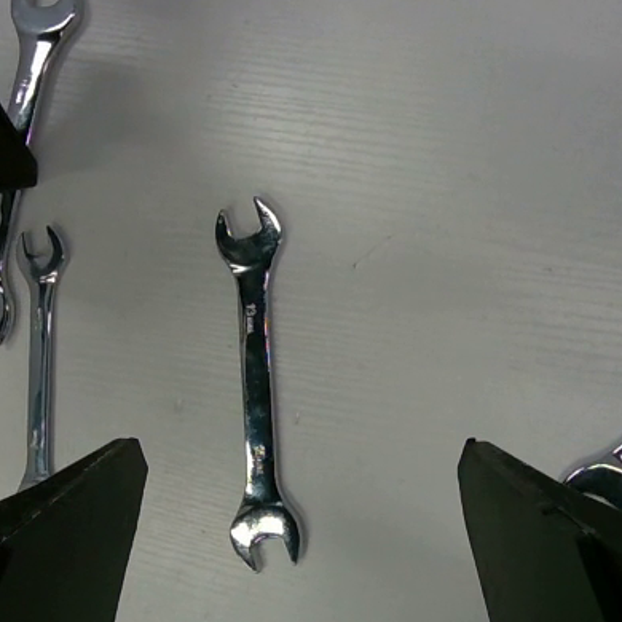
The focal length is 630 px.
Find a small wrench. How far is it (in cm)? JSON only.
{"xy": [262, 519], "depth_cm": 26.9}
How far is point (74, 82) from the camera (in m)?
0.274
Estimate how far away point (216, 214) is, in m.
0.265
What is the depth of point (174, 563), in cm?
28.2
